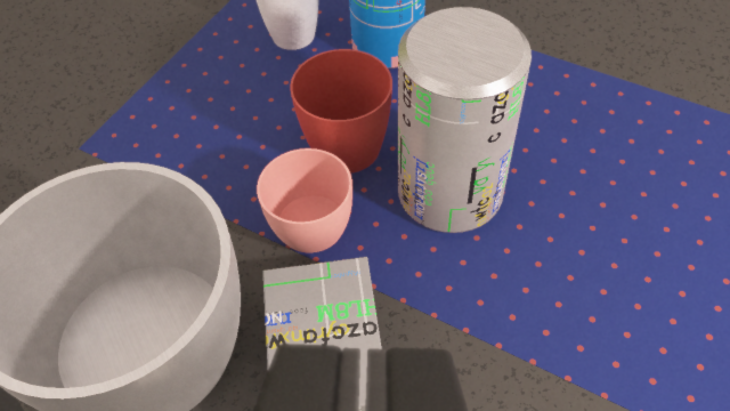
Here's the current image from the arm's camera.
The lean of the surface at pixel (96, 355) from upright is 90°.
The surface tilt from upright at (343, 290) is 90°.
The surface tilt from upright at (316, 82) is 6°.
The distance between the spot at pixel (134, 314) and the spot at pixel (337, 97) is 7.4in.
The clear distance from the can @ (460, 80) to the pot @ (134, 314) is 4.2in.
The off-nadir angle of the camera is 36°.
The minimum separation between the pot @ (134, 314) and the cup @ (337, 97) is 3.4in.
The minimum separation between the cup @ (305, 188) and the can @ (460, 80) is 1.2in.
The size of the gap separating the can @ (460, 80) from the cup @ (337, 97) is 0.5in.
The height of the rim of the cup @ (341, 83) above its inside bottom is 2.2in.
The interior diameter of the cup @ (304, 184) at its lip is 2.0in.
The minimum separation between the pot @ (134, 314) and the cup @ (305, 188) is 1.2in.
